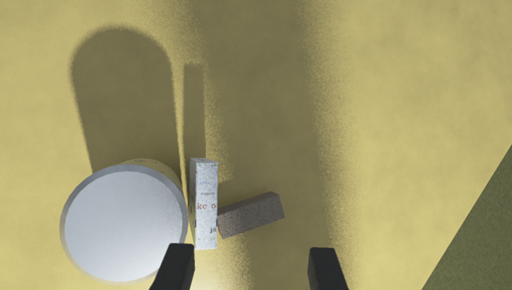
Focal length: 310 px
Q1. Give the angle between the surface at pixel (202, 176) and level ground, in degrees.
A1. 0

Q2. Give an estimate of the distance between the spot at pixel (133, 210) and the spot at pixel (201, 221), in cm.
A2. 5.3

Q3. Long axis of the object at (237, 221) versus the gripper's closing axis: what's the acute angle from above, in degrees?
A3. 17

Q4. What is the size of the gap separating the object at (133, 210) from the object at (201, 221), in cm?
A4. 0.6

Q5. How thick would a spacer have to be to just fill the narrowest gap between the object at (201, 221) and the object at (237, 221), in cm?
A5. 0.7

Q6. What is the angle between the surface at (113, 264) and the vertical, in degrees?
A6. 90

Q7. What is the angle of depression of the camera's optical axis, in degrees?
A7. 75

